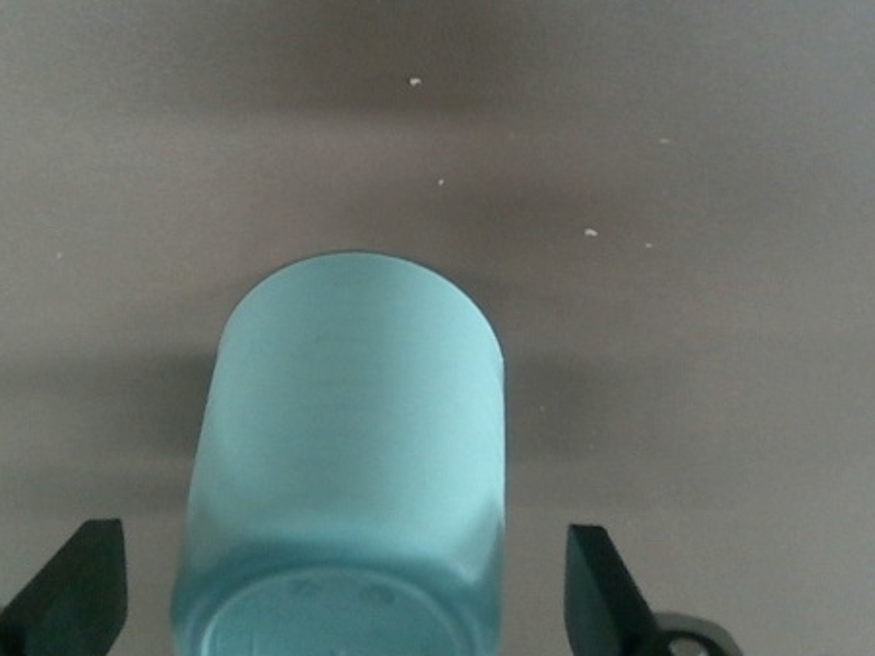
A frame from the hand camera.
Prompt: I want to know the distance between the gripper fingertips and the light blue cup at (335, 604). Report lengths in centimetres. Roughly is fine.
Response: Approximately 5 centimetres.

